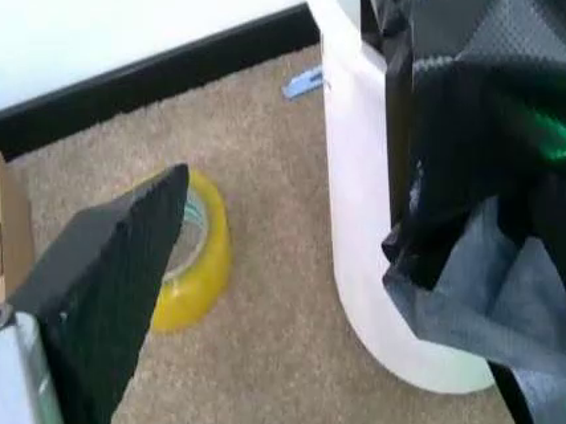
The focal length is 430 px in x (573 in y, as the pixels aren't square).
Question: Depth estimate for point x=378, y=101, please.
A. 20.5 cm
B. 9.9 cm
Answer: A

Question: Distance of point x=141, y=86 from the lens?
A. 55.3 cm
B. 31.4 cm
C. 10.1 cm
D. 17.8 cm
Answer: A

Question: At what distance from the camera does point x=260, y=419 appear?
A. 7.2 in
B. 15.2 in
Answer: B

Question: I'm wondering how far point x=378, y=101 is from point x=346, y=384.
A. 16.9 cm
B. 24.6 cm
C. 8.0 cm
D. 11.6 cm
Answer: B

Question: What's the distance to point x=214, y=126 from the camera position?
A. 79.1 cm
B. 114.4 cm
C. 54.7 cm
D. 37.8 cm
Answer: C

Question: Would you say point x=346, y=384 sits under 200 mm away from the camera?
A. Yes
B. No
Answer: B

